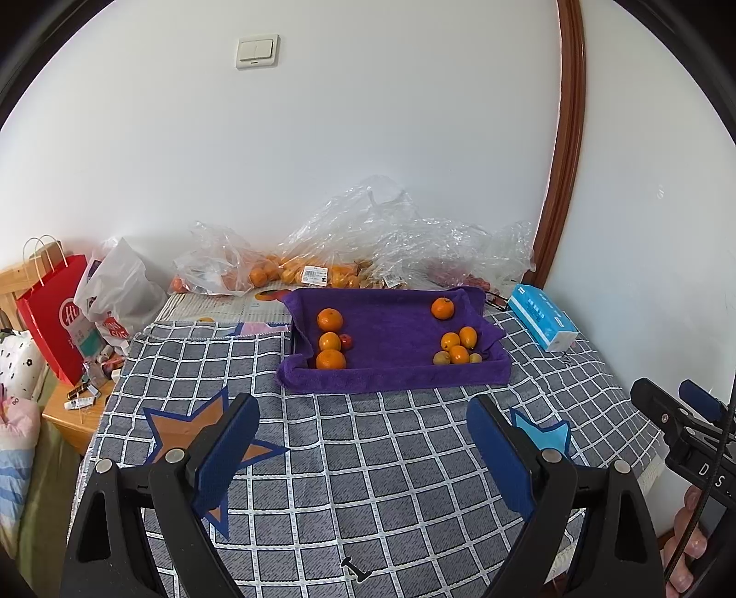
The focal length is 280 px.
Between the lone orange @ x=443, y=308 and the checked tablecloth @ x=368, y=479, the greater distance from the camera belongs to the lone orange.
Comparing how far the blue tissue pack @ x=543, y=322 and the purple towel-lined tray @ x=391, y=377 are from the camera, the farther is the blue tissue pack.
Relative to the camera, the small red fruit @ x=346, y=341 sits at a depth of 42.2 cm.
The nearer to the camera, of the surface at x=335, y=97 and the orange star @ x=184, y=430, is the orange star @ x=184, y=430.
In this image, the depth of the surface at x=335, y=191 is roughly 57.3 cm.
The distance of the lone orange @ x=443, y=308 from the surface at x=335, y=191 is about 34.1 cm.
